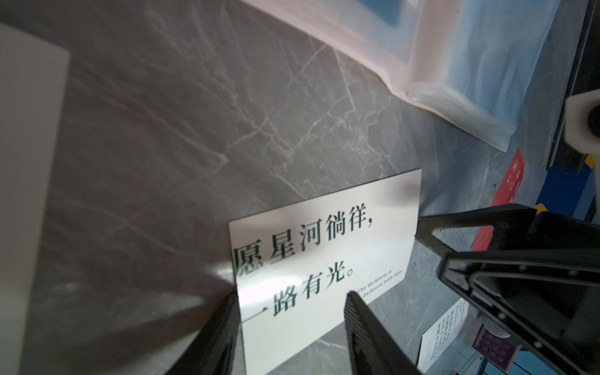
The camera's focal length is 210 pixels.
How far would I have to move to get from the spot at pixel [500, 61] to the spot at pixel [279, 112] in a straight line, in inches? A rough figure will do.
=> Close to 7 inches.
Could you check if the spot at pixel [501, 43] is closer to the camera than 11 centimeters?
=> No.
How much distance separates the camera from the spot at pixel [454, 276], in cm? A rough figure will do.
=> Estimated at 11 centimeters.
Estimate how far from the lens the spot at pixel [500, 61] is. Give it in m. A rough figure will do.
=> Looks like 0.14 meters.
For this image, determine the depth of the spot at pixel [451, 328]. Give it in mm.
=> Estimated at 309 millimeters.
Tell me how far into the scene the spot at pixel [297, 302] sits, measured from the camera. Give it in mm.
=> About 120 millimeters.
